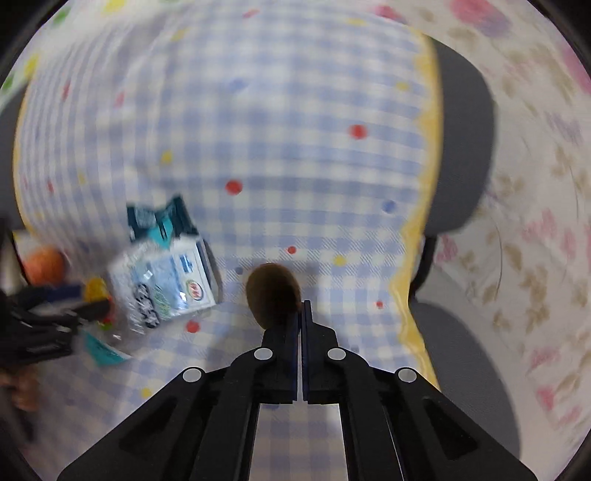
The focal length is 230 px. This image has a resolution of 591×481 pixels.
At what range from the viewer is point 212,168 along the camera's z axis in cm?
20.1

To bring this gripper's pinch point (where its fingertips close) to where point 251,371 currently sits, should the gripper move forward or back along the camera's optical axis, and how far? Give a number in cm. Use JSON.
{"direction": "back", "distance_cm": 6.0}

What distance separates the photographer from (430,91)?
177 mm

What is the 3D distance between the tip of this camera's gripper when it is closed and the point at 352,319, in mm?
141

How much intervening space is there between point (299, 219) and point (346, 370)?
0.19m

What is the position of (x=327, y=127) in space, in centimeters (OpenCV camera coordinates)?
(2.8, -12.0, 19.3)

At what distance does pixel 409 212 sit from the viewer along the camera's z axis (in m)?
0.24

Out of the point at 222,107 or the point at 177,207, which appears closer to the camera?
the point at 222,107

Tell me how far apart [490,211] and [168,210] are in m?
0.49

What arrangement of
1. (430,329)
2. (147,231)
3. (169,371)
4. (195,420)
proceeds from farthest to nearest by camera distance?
(430,329)
(147,231)
(169,371)
(195,420)

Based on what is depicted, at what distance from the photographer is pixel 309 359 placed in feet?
0.26

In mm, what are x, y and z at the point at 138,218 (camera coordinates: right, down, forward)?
(-170, -36, 198)

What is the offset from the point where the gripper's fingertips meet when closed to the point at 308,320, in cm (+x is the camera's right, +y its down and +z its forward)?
(0.4, -0.5, -2.6)

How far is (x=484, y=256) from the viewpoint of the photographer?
1.067 feet

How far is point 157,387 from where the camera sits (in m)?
0.14

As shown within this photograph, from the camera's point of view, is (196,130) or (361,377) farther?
(196,130)

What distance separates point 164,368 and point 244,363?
149 millimetres

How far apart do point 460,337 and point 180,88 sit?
42.8 cm

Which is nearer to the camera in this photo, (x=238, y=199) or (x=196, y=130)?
(x=196, y=130)

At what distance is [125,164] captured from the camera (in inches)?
6.87

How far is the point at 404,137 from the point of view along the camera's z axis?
0.20 metres

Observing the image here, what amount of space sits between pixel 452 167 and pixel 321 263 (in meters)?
0.20

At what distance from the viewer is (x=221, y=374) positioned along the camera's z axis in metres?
0.07

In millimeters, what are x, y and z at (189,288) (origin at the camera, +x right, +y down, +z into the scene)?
(-106, 35, 203)

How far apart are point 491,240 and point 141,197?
0.54 meters

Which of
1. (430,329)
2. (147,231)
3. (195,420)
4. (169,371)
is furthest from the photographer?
(430,329)

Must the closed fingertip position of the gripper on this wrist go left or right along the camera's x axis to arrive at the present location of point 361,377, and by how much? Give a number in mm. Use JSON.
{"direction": "right", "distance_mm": 20}
